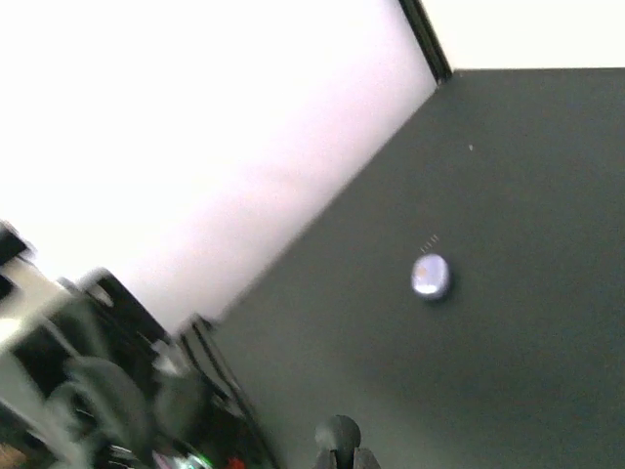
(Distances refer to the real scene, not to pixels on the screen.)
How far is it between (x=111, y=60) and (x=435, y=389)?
2.040 feet

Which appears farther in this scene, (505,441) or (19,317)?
(505,441)

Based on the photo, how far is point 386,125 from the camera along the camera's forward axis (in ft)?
2.874

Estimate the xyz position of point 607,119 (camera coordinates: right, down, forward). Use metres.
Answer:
(0.399, -0.155, 0.545)

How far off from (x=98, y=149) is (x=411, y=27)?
0.629m

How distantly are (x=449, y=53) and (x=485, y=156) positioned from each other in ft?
1.102

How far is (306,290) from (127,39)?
0.460 meters

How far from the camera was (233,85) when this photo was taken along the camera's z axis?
2.340 ft

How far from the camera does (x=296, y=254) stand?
769 mm

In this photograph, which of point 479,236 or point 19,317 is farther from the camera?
point 479,236

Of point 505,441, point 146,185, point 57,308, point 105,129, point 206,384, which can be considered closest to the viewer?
point 57,308

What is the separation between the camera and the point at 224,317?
0.776 m

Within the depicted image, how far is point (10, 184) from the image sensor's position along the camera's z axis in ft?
2.011

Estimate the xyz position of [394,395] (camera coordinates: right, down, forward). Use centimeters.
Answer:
(9.4, 18.3, 47.6)

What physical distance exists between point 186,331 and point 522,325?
0.599 m

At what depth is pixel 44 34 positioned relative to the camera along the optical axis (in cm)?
58.4

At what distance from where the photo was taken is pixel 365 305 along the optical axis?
59.1cm

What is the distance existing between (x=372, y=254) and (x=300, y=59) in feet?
1.232

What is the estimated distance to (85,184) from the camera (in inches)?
25.79

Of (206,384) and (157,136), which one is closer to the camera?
(206,384)

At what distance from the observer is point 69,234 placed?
66.4cm

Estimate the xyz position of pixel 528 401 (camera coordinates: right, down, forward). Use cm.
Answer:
(20.6, 15.8, 38.8)

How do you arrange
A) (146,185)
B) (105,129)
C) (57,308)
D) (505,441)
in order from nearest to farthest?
1. (57,308)
2. (505,441)
3. (105,129)
4. (146,185)
